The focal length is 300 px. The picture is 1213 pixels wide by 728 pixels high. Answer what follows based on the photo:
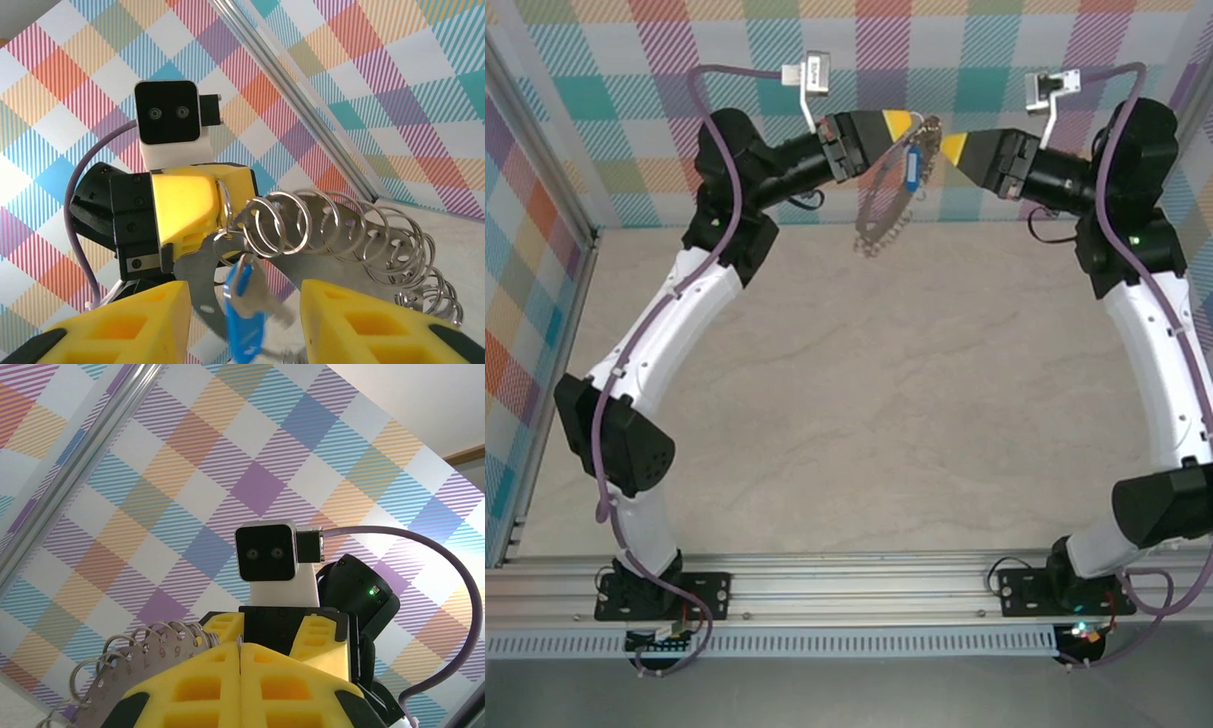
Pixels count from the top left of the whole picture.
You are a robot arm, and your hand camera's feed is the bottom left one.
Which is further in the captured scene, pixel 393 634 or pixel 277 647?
pixel 393 634

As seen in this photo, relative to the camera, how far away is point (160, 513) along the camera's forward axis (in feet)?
2.15

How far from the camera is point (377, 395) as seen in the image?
1.30 metres

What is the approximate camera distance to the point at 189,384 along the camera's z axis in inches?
24.61

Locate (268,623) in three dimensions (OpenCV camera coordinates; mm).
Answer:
(21, 53, 207)

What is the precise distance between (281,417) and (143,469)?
1.032 ft

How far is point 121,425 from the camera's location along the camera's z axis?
2.077ft

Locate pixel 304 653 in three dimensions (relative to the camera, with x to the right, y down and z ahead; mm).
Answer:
(31, 50, 139)

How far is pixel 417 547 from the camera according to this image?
2.118 feet

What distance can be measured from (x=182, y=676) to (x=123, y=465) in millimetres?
656

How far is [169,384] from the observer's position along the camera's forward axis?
626 millimetres

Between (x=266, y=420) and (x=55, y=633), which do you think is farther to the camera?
(x=55, y=633)

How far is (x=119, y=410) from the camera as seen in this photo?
2.010 feet

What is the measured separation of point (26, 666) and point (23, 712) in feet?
0.43

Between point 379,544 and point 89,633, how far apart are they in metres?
0.69

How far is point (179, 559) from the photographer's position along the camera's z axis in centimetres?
66.3
